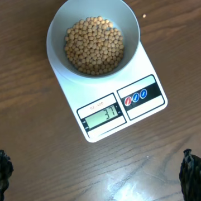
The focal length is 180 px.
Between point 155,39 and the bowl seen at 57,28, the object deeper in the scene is point 155,39.
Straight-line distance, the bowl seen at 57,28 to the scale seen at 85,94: eleven centimetres.
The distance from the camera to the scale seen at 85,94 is twenty-nine centimetres.
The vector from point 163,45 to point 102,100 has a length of fifteen centimetres.
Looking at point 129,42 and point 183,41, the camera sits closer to point 129,42.
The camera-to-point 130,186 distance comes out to thirty-one centimetres.
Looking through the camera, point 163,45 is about thirty-three centimetres away.
